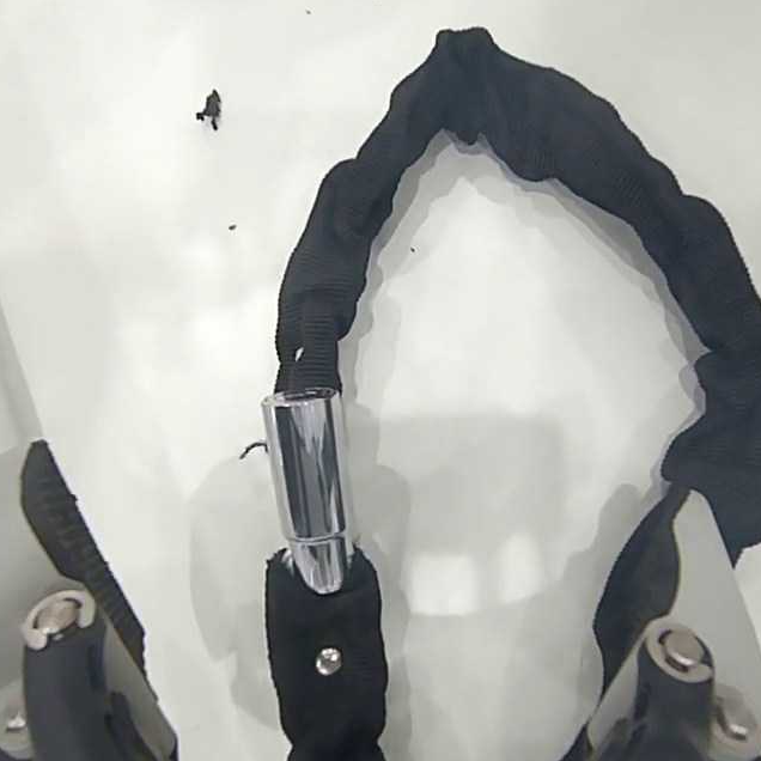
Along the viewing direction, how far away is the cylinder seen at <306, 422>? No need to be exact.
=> Approximately 13 cm.
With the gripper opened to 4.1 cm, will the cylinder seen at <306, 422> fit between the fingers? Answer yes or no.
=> Yes.
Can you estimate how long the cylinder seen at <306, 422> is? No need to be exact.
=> Approximately 5 cm.
